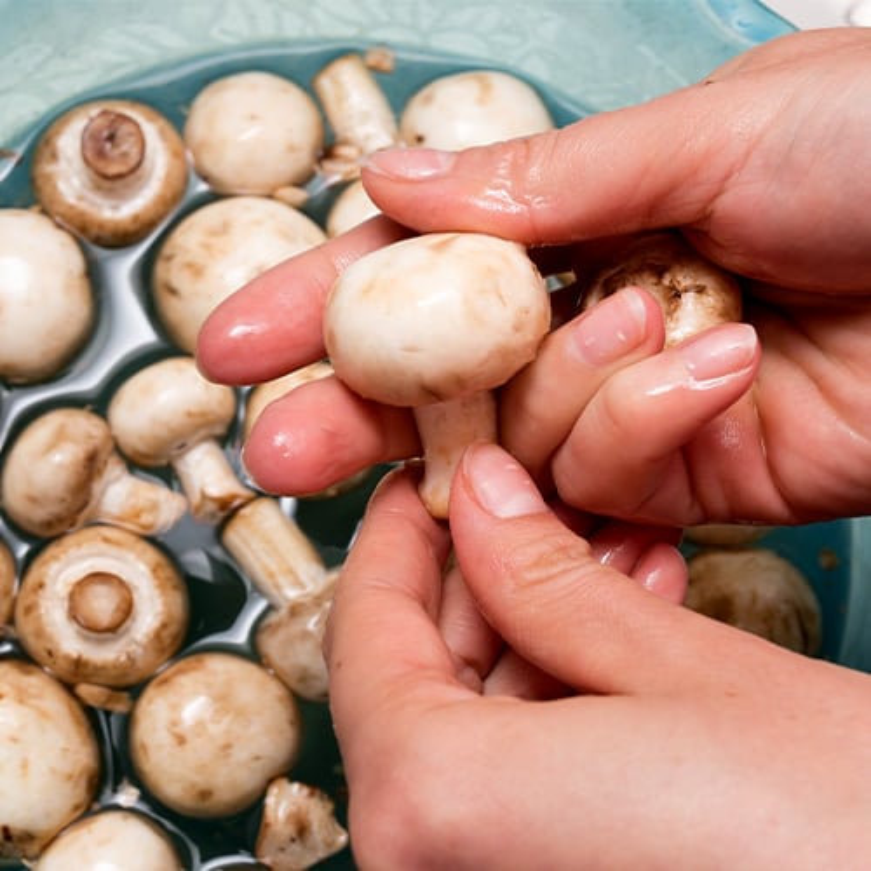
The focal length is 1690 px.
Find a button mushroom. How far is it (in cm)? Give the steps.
Position in the image: (436, 338)
Edges: (429, 509), (450, 234)
Span in pixels = √((450 - 429)² + (509 - 234)²) = 276 px
True span ≈ 4.9 cm
Distance = focal length × true span / span in pixels = 1690 × 4.9 / 276 = 30.0 cm
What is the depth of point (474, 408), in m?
0.325
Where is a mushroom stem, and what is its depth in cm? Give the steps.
Position in the image: (452, 441)
Edges: (424, 502), (481, 391)
Span in pixels = √((481 - 424)² + (502 - 391)²) = 125 px
True span ≈ 2.4 cm
Distance = focal length × true span / span in pixels = 1690 × 2.4 / 125 = 32.4 cm
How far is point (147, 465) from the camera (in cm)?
42.3
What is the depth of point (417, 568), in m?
0.322
